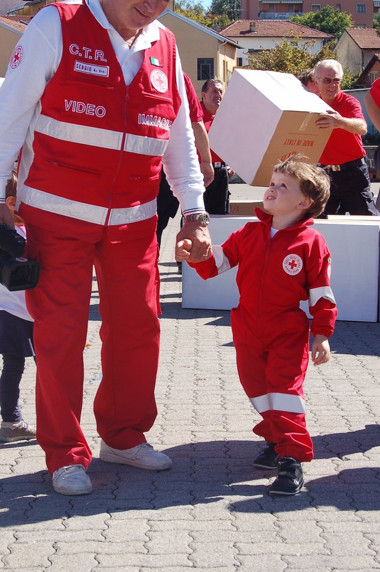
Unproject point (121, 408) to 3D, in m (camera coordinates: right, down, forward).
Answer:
(-0.31, 0.55, 3.98)

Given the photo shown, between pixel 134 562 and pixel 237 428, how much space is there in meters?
1.66

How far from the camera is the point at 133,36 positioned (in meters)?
3.66

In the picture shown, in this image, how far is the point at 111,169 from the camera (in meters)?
3.56

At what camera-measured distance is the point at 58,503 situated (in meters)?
3.60

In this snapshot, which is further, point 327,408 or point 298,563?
point 327,408

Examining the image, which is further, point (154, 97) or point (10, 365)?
point (10, 365)

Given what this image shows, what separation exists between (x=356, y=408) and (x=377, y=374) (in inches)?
32.6

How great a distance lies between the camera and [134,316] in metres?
3.84

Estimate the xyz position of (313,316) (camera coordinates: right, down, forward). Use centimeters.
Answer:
(53, 13, 382)

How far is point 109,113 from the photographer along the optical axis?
11.4 feet

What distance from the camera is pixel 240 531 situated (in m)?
3.33

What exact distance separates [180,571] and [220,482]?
914mm

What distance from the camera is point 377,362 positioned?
19.9 feet

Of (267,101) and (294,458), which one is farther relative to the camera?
(267,101)

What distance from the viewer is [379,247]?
716 centimetres

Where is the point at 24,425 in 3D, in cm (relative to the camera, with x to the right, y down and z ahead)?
(-83, 70, 441)

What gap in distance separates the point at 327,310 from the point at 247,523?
0.95m

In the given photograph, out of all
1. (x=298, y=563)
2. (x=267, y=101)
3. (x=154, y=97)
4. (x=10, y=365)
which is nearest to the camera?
(x=298, y=563)

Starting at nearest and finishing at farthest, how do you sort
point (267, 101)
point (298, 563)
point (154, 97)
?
point (298, 563) < point (154, 97) < point (267, 101)

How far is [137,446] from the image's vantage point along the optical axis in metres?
4.02

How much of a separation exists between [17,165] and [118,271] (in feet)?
2.14

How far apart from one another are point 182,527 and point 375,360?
3.08 meters
